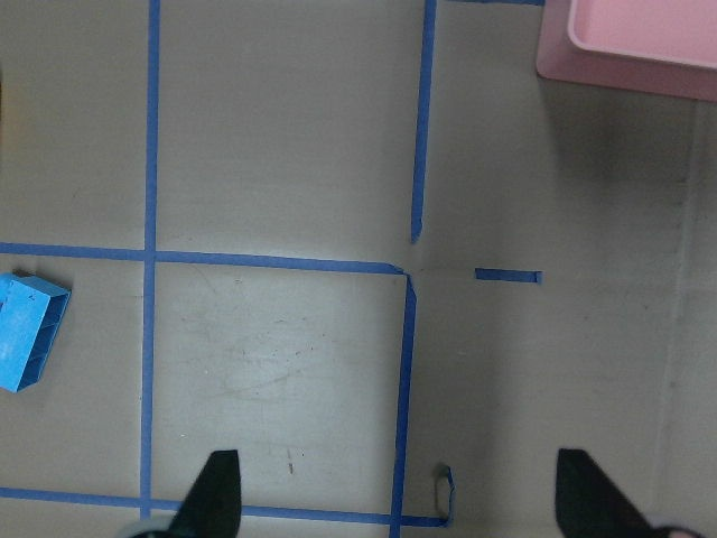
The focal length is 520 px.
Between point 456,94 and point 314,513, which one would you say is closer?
point 456,94

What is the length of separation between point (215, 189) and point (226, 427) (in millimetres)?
221

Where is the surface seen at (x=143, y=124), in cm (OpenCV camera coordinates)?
(-19.4, -13.1, 46.4)

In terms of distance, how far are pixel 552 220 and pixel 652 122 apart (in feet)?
0.39

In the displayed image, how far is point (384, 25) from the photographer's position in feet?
1.48

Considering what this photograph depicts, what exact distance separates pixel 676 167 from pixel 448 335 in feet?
0.82

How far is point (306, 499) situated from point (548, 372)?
0.26 meters

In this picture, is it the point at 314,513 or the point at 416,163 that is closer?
the point at 416,163

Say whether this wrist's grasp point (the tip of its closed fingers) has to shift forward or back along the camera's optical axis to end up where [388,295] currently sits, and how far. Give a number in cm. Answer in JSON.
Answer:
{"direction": "forward", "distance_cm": 31.3}

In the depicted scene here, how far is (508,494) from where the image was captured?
489 millimetres

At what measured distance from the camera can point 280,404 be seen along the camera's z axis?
0.49 m

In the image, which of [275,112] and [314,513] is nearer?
[275,112]

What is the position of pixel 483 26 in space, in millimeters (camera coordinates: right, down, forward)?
(105, -212, 449)

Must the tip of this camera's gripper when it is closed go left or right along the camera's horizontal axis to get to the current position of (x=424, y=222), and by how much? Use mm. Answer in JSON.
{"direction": "right", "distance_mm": 44}

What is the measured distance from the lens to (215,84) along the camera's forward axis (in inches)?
18.07

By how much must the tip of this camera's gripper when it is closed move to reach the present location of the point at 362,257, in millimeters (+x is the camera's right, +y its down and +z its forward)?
(-12, -70, 311)

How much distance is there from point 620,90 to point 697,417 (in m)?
0.31

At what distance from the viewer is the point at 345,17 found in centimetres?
45.1

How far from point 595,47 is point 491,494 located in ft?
1.28

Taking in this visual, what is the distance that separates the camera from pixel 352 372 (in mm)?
481

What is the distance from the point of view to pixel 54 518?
19.75 inches

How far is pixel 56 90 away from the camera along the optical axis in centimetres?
46.2

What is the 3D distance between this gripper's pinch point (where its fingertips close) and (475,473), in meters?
0.37

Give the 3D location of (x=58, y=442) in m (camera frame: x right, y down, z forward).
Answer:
(-0.289, 0.163, 0.494)

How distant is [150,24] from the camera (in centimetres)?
45.5
